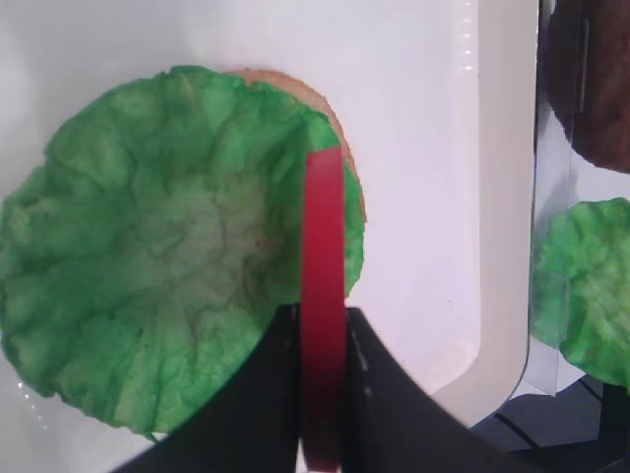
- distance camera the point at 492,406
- About 26.1 centimeters from the camera.
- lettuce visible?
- Yes
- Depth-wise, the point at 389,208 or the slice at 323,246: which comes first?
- The slice at 323,246 is closest.
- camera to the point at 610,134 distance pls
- It's roughly 20.2 centimeters from the lens.
